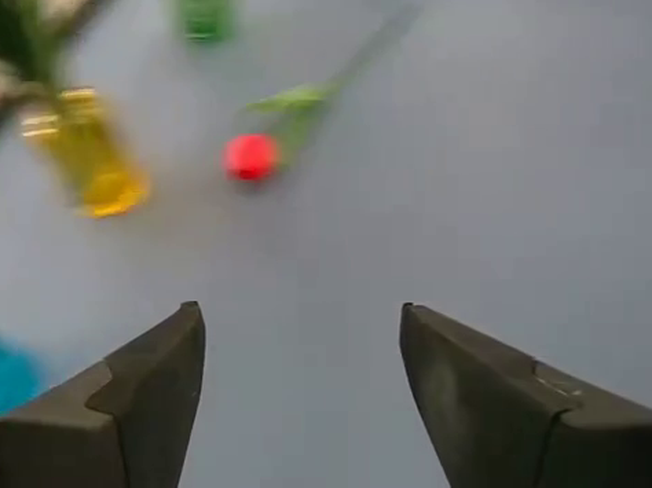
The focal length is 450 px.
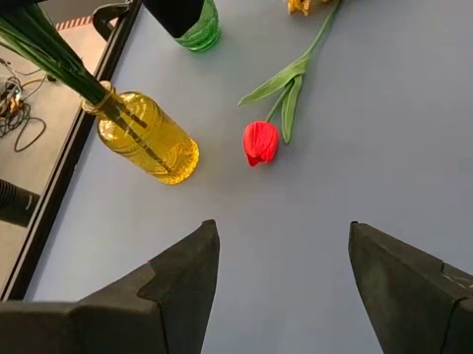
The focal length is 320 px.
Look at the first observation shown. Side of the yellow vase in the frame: left.
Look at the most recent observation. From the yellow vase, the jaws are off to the right as seen in the photo.
